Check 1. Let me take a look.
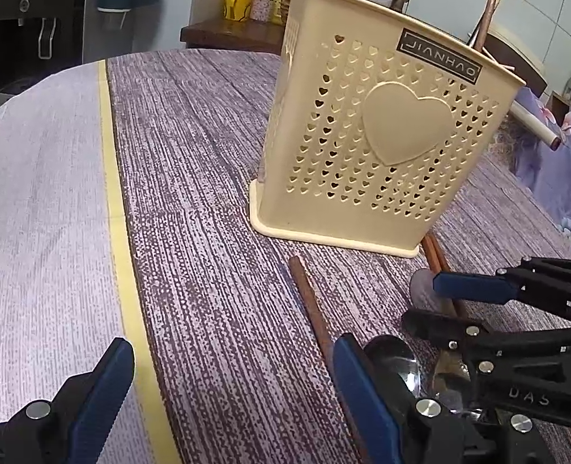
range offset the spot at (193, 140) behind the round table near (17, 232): 12.7cm
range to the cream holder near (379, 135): 18.0cm
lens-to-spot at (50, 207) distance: 18.9cm
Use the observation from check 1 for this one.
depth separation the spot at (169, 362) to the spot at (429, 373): 3.4cm
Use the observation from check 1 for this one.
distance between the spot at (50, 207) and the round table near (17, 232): 2.9cm
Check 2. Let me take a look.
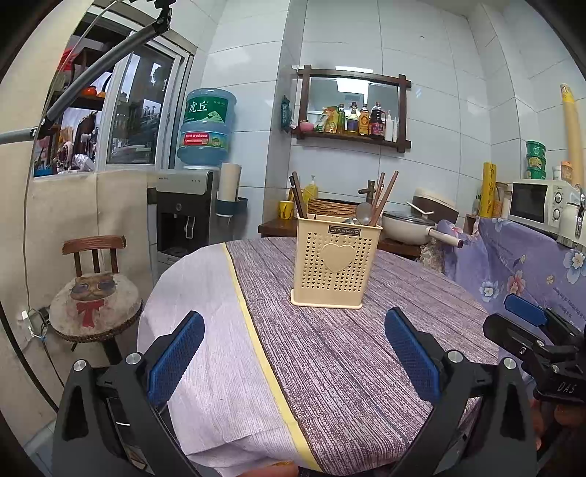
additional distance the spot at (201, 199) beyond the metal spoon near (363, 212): 48.0cm
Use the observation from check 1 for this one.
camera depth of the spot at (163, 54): 47.8cm
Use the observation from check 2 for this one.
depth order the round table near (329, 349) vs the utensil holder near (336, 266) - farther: the utensil holder
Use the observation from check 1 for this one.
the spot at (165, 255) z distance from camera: 19.0cm
